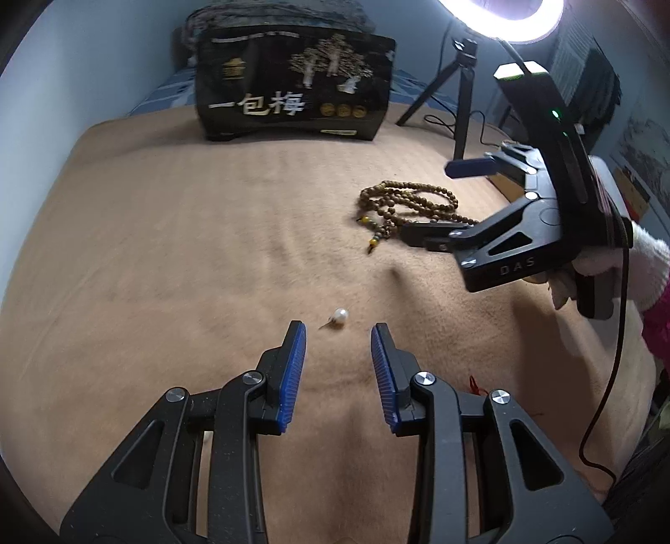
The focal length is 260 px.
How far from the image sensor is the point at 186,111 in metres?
0.32

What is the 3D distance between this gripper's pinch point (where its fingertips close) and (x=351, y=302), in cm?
3.8

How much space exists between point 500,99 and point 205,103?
2.39 meters

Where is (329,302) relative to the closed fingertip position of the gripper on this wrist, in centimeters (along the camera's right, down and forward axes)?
(-0.3, -1.0, 3.2)

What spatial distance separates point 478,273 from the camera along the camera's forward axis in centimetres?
12.0

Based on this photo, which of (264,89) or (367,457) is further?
(264,89)

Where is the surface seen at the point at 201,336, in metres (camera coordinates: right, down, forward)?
(-0.079, 0.043, 0.134)

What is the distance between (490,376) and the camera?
144 mm

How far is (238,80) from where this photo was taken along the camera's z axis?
223 mm

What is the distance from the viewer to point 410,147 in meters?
0.33

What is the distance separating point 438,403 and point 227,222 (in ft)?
0.61

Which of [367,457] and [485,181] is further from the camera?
[485,181]

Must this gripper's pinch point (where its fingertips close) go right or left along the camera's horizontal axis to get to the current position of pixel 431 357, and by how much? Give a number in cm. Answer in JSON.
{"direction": "right", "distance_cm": 6.2}

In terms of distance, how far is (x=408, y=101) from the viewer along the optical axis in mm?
547

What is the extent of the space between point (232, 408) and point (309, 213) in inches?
6.66

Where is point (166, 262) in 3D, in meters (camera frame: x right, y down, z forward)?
(-0.122, -0.001, 0.158)

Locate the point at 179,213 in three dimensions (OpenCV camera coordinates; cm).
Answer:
(-13.2, -4.3, 18.7)

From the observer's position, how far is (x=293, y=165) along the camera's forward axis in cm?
25.1

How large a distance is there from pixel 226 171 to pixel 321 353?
0.20 m

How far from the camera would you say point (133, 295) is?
137 mm

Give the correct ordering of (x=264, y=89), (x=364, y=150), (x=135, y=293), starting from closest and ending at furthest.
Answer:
(x=135, y=293), (x=264, y=89), (x=364, y=150)

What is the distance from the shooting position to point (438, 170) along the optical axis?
30.1 centimetres

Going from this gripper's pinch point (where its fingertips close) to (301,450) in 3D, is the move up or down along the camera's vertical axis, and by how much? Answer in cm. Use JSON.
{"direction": "down", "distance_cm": 6.1}

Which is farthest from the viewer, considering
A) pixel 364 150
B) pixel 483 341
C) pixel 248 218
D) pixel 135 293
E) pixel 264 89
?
pixel 364 150

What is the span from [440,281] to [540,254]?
0.296 feet

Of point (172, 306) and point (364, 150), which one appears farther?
point (364, 150)

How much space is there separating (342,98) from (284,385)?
30.2 cm
